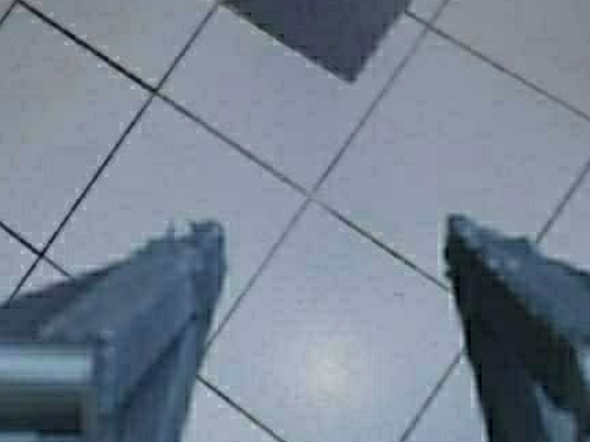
Input: Checking: how far is the surface at (581,17) from the surface at (361,100)?
[A] 0.08 metres [B] 0.67 metres [C] 0.17 metres [D] 0.34 metres
Output: D
Input: distance from camera to the surface at (581,17)?
[A] 0.29 metres [B] 0.60 metres [C] 1.24 metres
Output: C
Input: How far off is the surface at (32,192) from whoever took this picture?
[A] 1.39 metres [B] 2.77 metres
Output: A
